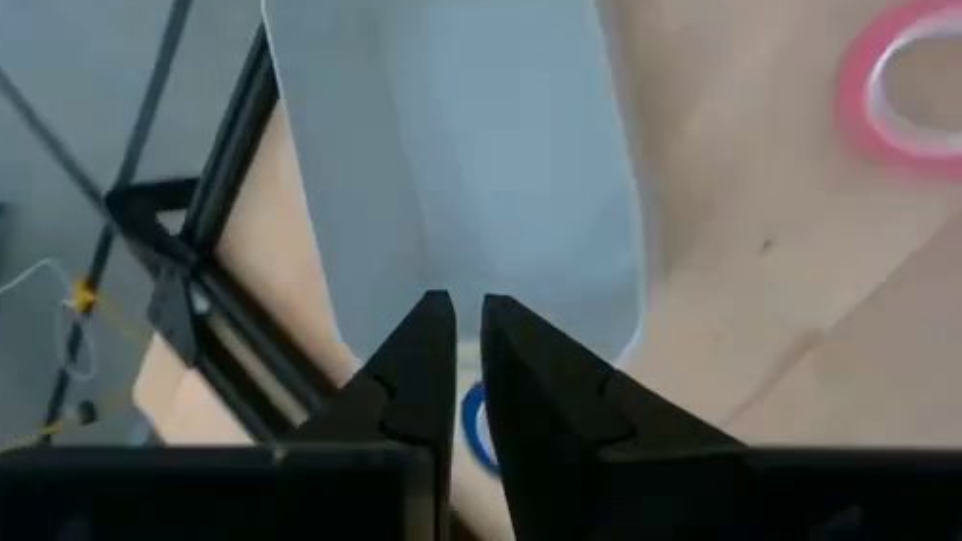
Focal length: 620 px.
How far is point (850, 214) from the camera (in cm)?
23.0
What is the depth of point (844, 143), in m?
0.227
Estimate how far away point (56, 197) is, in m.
2.209
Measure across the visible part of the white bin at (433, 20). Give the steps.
Physical size ≈ 14.2 cm
Edges: (300, 164), (614, 89)
Size in the image = √((614 - 300)² + (164 - 89)²) = 323 px
